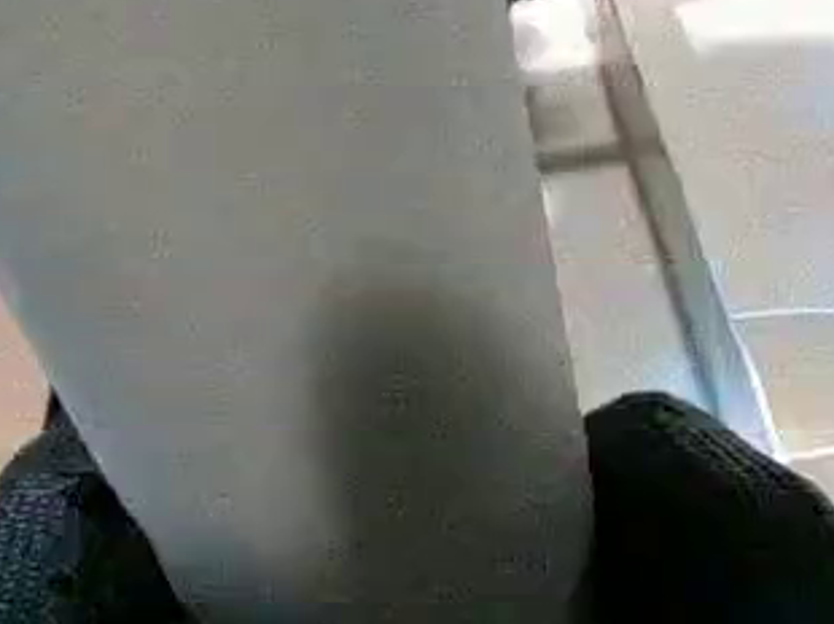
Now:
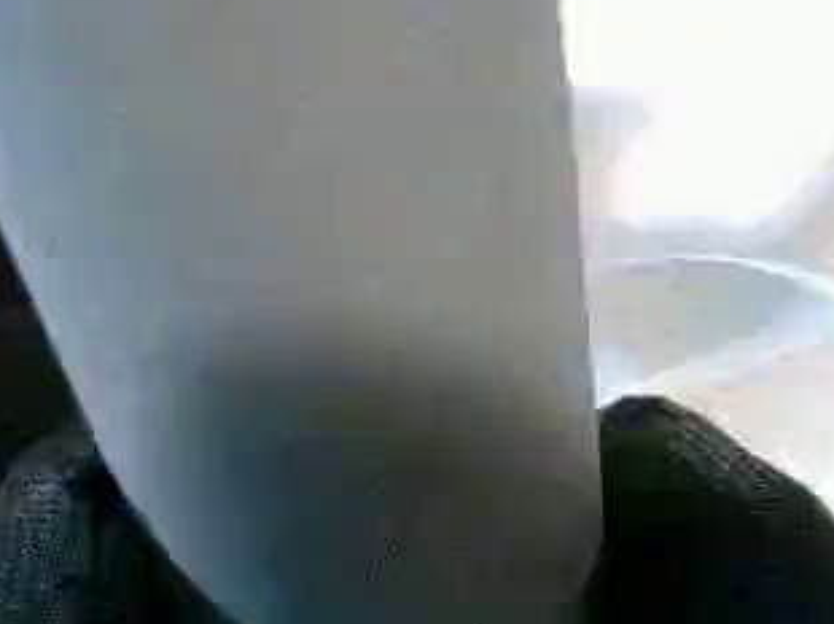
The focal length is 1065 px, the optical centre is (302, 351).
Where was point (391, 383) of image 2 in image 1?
moved
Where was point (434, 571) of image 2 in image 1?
on the gripper
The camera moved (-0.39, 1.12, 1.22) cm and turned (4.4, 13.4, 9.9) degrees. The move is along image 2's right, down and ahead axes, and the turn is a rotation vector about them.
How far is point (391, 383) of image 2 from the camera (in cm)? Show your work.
Match in image 1: it moved, so can't triangulate
Depth ≈ 7.0 cm
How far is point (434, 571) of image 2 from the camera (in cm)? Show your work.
Match in image 1: it moves with the camera, so can't triangulate
Depth ≈ 7.8 cm
